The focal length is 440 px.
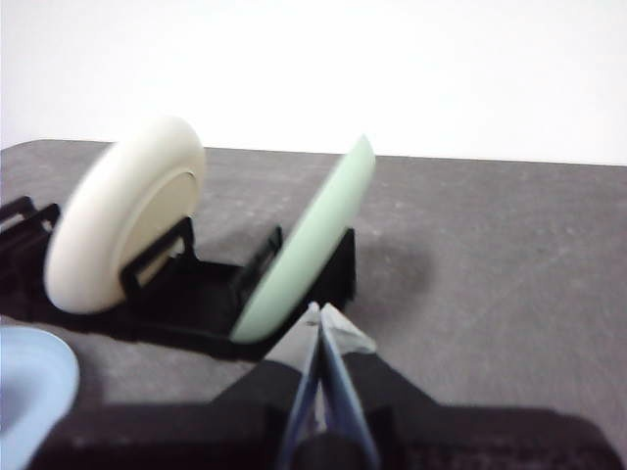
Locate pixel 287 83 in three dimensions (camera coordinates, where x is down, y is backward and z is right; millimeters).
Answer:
(-267, -787, -60)

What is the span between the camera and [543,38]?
0.647 m

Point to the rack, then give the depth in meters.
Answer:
(197, 294), 0.458 meters

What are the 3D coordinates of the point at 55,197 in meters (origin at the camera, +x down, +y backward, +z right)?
(-0.058, -0.704, -0.421)

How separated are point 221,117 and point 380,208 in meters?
0.409

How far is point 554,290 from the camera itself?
437mm

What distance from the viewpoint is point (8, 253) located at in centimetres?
46.0

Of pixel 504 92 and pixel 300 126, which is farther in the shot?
pixel 300 126

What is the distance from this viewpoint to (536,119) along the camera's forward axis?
702 mm

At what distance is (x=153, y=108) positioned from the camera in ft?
2.904

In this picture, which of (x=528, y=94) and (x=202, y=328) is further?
(x=528, y=94)

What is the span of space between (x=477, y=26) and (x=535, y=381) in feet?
1.758

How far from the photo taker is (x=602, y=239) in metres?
0.512

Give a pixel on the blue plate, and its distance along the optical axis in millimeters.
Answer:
[29,392], 352 millimeters

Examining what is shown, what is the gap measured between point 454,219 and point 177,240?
34.3 centimetres

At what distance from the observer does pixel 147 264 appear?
15.86 inches

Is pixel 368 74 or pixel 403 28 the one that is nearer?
pixel 403 28

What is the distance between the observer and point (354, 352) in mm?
100

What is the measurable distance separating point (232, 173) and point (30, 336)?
0.429 metres
